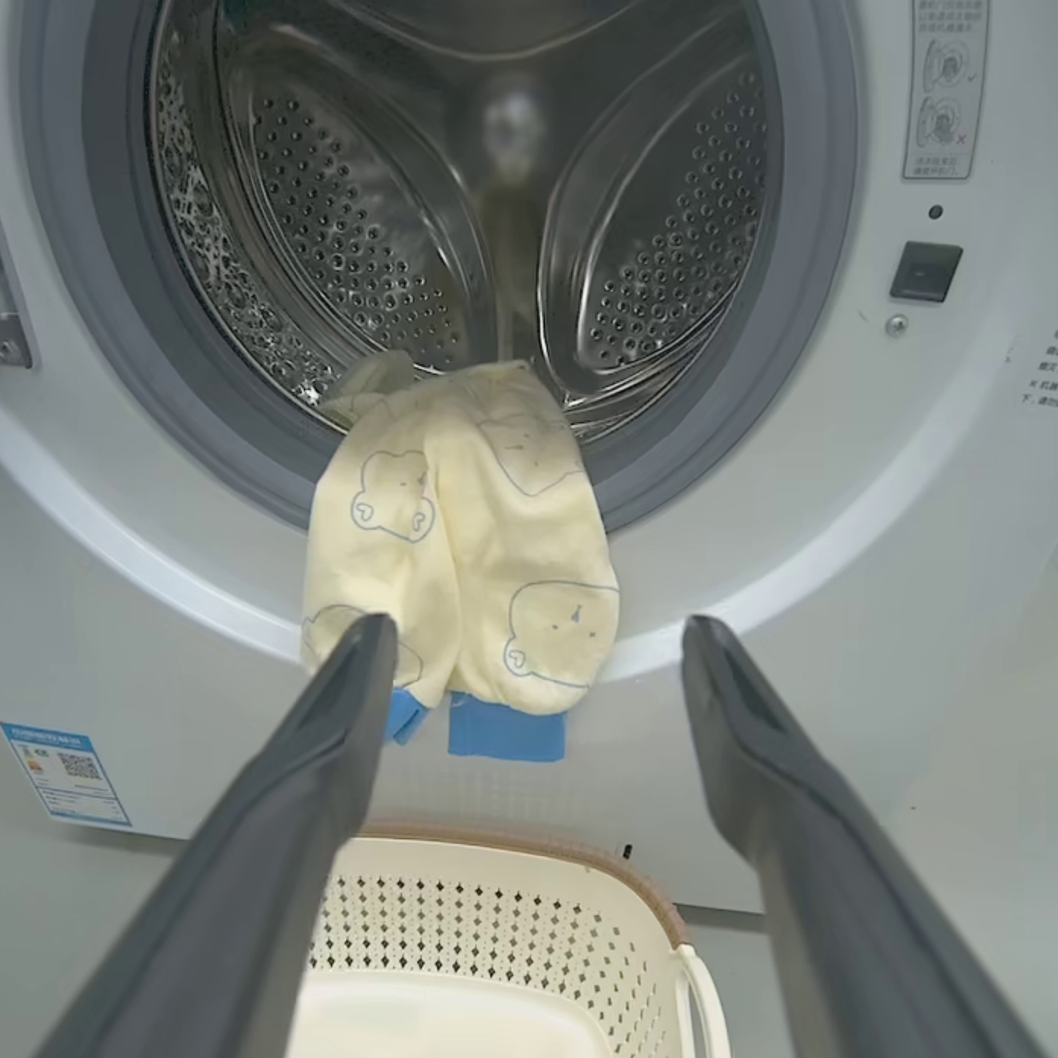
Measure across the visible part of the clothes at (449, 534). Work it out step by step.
True size ≈ 14.3 cm
Edges: (311, 526), (605, 543)
Size in the image = √((605 - 311)² + (543 - 526)²) = 294 px
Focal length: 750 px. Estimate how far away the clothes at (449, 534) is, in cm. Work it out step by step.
Distance = focal length · true size / size in the image = 750 · 14.3 / 294 = 36.5 cm
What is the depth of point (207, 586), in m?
0.403
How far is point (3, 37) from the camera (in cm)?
26.4
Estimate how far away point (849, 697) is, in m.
0.392
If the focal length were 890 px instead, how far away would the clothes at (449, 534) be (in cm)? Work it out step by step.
Distance = focal length · true size / size in the image = 890 · 14.3 / 294 = 43.3 cm
